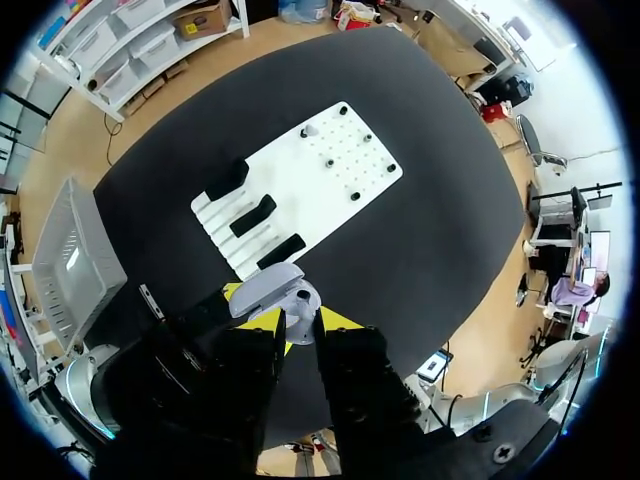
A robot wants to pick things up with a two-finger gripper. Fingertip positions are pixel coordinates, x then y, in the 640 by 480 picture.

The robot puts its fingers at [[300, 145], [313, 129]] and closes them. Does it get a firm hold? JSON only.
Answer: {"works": true}

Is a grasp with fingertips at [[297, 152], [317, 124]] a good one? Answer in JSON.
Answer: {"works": true}

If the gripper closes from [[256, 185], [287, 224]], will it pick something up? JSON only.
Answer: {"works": true}

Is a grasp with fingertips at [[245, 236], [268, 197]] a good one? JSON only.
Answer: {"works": false, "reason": "slips"}

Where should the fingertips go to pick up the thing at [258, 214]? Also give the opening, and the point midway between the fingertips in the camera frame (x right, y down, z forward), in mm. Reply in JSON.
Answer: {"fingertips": [[246, 205], [264, 230]], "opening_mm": 43, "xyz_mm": [-70, -20, 276]}

